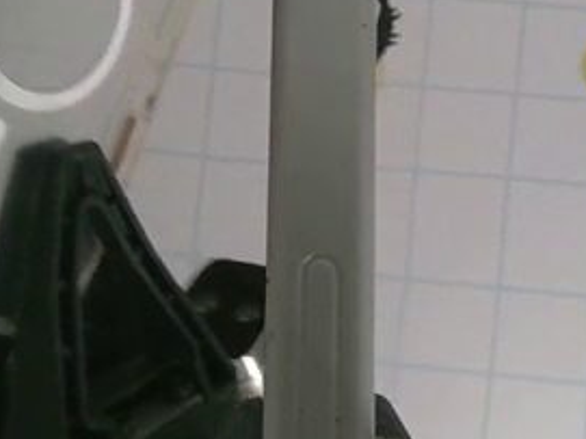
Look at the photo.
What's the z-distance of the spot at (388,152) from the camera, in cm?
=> 66.6
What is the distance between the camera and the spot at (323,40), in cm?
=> 7.2
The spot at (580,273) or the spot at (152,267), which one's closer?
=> spot at (152,267)
